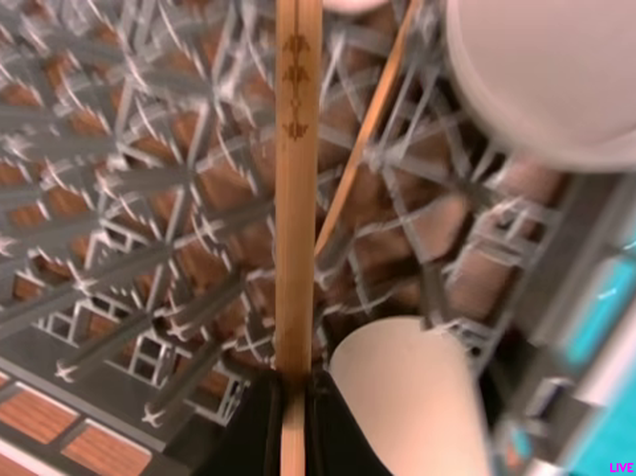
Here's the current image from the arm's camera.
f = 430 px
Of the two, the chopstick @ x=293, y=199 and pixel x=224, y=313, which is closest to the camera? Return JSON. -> {"estimate": "chopstick @ x=293, y=199"}
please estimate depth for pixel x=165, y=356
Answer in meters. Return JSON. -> {"estimate_m": 0.289}
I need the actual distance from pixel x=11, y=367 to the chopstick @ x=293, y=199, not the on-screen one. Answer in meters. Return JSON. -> {"estimate_m": 0.274}
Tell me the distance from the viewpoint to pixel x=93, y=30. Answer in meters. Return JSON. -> {"estimate_m": 0.255}
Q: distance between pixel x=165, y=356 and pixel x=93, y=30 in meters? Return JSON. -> {"estimate_m": 0.214}
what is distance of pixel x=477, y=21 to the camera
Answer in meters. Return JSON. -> {"estimate_m": 0.141}
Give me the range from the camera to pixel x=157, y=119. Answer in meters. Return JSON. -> {"estimate_m": 0.249}
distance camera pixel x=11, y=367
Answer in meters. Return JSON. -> {"estimate_m": 0.258}
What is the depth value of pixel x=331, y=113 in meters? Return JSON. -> {"estimate_m": 0.240}
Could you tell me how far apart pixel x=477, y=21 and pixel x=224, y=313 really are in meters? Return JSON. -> {"estimate_m": 0.216}
